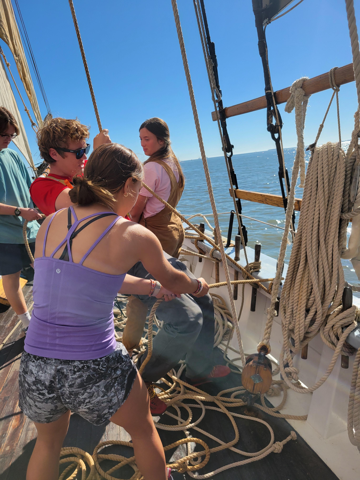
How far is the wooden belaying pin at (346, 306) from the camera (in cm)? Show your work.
Edges: (347, 285), (346, 368)
Actual size ≈ 35.4 cm
Size in pixels = √((347 - 346)² + (368 - 285)²) = 83 px
Focal length ≈ 310 px
Distance from the camera = focal length × actual size / size in pixels = 310 × 35.4 / 83 = 132.2 cm
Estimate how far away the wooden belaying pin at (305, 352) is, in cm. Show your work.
Edges: (306, 343), (305, 359)
Actual size ≈ 8.2 cm
Size in pixels = √((306 - 305)² + (359 - 343)²) = 16 px
Distance from the camera = focal length × actual size / size in pixels = 310 × 8.2 / 16 = 158.9 cm
